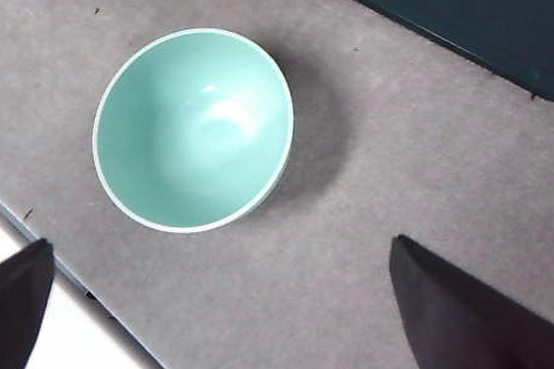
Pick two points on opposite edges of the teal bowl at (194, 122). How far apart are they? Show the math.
Actual span ≈ 11.9 cm
Opposite edges: (193, 30), (193, 231)
Span in pixels = 231 − 30 = 201 px
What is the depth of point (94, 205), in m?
0.376
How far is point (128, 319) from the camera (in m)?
0.345
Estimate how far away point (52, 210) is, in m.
0.383
